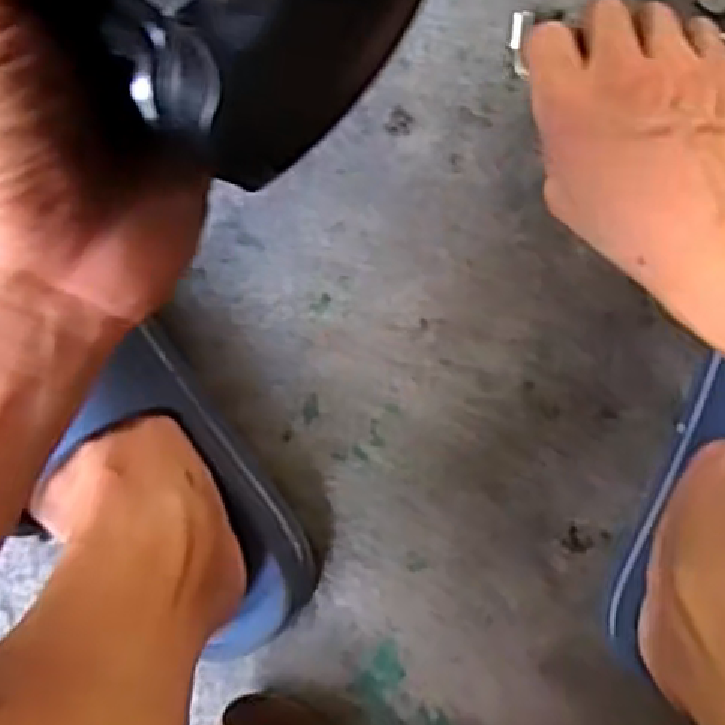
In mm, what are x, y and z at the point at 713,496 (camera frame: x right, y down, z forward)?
(149, 55, 437)

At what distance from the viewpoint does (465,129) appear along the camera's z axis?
1.591 feet

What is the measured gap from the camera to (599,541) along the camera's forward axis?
0.526 m

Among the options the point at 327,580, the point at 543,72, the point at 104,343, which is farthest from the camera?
the point at 327,580

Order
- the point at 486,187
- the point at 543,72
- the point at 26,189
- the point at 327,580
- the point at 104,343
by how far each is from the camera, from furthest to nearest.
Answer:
the point at 327,580, the point at 486,187, the point at 543,72, the point at 104,343, the point at 26,189

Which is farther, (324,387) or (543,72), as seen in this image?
(324,387)

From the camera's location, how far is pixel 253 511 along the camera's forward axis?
0.523 metres

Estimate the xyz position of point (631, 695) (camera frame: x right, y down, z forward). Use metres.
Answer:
(0.137, 0.167, 0.540)

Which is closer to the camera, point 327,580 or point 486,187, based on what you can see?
point 486,187

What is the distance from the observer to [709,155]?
1.274ft

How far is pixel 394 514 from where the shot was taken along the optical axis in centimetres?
53.9

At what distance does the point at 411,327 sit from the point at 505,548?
127 mm

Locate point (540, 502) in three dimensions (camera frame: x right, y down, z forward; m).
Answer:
(0.091, 0.070, 0.529)

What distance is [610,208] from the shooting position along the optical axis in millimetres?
403

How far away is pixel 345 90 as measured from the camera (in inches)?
9.59

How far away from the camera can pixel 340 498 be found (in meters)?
0.539

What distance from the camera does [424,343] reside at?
51.4 centimetres

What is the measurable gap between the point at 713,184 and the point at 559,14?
131 millimetres

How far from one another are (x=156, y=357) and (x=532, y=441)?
19.5 centimetres

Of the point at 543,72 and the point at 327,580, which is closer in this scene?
the point at 543,72

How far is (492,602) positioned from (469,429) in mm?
94

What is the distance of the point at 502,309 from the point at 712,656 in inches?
7.30

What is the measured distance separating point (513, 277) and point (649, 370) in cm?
8.1
